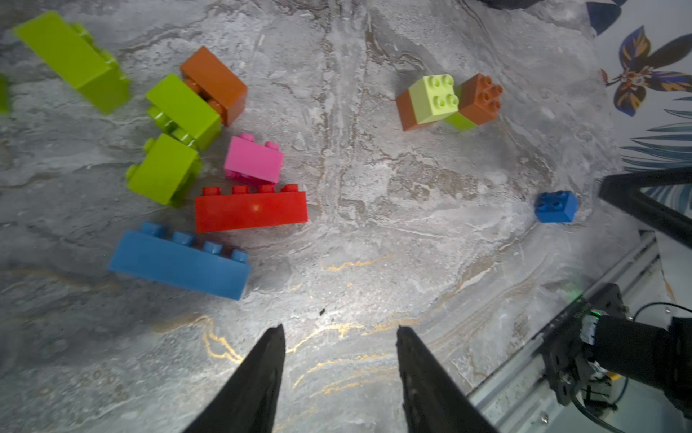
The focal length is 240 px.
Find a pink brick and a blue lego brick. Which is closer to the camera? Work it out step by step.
Pink brick: pixel (253, 161), depth ≈ 14.8 cm
Blue lego brick: pixel (162, 260), depth ≈ 12.5 cm
Compare the depths: 12.5 < 14.8
Closer to the camera: blue lego brick
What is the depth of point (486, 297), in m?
0.264
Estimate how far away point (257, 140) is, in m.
0.180
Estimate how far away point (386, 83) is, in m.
0.232
